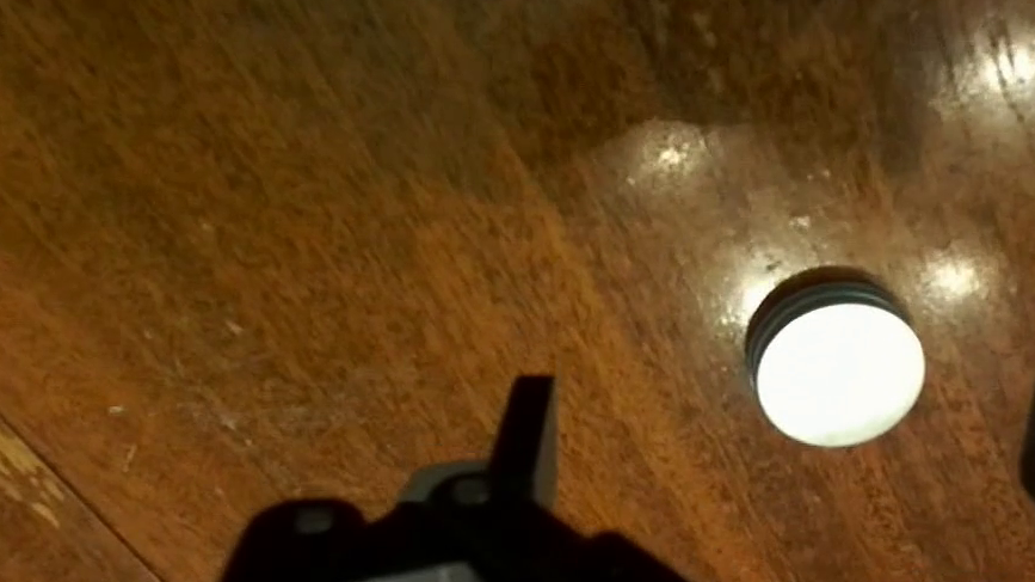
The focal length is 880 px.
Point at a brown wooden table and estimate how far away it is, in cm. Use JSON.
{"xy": [328, 237], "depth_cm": 21.1}
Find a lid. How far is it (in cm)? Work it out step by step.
Location: (839, 377)
Edge pixels: (802, 273), (865, 441)
Size in pixels = √((865 − 802)² + (441 − 273)²) = 179 px
Real size ≈ 4.6 cm
Depth = focal length × real size ÷ size in pixels = 880 × 4.6 ÷ 179 = 22.6 cm
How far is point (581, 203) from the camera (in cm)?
20.7
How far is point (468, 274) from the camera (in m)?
0.21
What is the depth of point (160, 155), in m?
0.20
